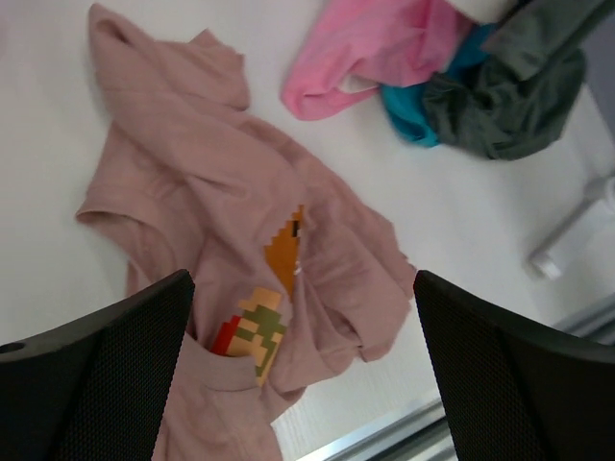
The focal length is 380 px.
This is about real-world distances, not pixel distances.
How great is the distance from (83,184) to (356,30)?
0.962ft

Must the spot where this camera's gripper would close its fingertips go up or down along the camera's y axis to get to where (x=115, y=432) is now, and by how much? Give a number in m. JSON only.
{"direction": "down", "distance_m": 0.030}

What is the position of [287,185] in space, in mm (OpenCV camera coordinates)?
(-18, -40, 315)

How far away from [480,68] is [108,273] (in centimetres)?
42.6

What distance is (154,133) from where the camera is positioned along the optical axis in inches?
10.84

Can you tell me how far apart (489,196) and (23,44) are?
501mm

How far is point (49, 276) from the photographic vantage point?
29.0 centimetres

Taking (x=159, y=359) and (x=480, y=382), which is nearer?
(x=480, y=382)

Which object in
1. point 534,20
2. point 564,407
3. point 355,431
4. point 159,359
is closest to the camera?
point 564,407

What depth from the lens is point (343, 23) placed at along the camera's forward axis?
0.393 metres

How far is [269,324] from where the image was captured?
0.908 feet

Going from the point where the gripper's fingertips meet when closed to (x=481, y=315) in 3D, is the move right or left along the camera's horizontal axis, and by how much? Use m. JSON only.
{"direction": "right", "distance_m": 0.048}

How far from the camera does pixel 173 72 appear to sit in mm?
308

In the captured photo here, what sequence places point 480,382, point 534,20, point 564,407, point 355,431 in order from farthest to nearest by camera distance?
1. point 355,431
2. point 534,20
3. point 480,382
4. point 564,407

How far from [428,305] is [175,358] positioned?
93mm

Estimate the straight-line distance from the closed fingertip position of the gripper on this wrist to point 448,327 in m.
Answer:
0.056

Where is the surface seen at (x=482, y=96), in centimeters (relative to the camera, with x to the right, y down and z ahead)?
(19.6, -15.5, 41.8)

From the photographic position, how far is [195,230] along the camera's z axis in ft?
0.977

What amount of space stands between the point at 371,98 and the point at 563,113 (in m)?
0.296

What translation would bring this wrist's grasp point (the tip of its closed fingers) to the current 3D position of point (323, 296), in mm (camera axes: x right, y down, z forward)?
(14, 33, 168)

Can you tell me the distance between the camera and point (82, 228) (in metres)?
0.306

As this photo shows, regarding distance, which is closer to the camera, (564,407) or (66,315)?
(564,407)

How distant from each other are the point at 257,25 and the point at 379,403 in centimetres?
41.0

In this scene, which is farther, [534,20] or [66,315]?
[66,315]

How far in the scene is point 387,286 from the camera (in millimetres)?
324

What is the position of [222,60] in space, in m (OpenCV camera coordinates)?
(-0.083, -0.167, 0.358)

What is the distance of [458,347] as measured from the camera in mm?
110
